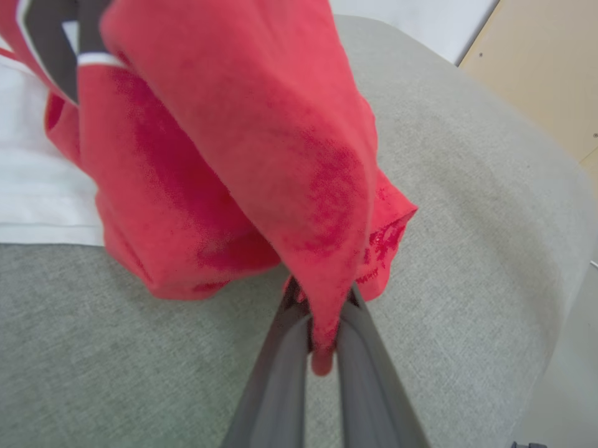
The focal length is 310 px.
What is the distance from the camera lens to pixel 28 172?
0.465ft

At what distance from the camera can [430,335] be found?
15.7cm

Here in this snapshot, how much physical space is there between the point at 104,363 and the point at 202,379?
0.034m

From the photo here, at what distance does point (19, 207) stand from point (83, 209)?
0.077ft

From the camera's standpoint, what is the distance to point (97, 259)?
0.426ft

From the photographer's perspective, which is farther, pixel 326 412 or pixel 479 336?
pixel 479 336

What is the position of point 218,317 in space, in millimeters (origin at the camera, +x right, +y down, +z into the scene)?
(-34, 40, 132)

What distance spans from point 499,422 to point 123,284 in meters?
0.179

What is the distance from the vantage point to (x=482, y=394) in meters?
0.145

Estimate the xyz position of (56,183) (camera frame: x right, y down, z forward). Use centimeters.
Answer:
(-11.1, -1.8, 14.3)

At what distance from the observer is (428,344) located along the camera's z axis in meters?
0.154

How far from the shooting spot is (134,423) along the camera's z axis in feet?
0.338

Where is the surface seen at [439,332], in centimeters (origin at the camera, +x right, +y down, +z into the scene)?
(7.4, 5.7, 16.0)

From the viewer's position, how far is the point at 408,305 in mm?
164

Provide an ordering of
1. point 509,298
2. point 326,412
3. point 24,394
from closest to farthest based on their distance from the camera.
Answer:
point 24,394 → point 326,412 → point 509,298

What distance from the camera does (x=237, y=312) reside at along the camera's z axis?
13.6cm

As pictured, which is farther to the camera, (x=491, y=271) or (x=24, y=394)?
(x=491, y=271)

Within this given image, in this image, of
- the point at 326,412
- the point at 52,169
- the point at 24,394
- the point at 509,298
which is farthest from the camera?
the point at 509,298

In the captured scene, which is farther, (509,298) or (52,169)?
(509,298)

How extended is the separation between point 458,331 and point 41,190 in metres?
0.215

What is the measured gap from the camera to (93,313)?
118 millimetres

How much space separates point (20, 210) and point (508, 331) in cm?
24.9
